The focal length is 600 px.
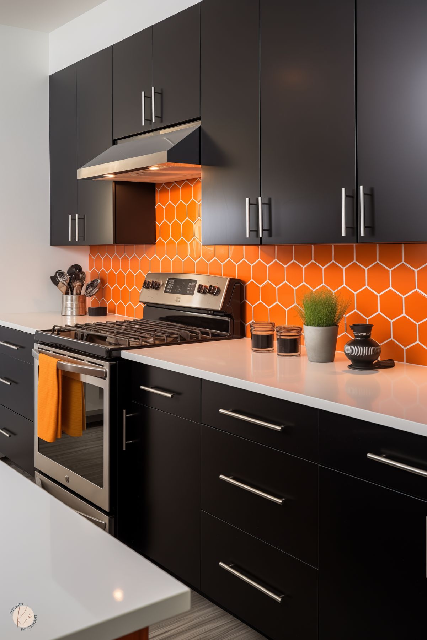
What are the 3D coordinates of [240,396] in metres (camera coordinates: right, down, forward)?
(0.09, 0.25, 1.94)

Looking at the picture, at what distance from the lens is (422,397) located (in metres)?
1.65

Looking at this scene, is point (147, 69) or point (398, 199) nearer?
point (398, 199)

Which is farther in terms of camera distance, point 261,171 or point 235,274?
point 235,274

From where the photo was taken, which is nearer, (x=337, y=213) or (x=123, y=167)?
(x=337, y=213)

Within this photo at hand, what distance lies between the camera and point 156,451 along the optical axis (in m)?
2.34

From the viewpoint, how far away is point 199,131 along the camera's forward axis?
2.58m

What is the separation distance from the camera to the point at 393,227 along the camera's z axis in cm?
185

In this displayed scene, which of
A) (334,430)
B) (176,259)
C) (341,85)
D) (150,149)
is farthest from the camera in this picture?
(176,259)

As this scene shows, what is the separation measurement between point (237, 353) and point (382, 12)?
1.31 m

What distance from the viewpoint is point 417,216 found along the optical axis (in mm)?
1776

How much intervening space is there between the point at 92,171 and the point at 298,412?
6.19ft

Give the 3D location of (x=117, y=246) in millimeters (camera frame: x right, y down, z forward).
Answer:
(-622, -479, 3859)

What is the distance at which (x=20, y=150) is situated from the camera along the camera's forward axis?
381 centimetres

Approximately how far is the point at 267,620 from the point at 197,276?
166 cm

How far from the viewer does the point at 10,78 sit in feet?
12.3

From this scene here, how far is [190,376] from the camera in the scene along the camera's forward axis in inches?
84.4

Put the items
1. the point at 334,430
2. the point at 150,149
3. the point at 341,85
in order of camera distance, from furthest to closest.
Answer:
the point at 150,149, the point at 341,85, the point at 334,430

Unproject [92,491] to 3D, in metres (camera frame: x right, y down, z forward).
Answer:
(-0.52, 0.74, 2.57)

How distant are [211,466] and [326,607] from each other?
1.94 ft

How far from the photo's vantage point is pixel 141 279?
3.63 metres

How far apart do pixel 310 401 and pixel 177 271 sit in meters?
1.80

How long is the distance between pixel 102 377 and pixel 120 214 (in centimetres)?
122
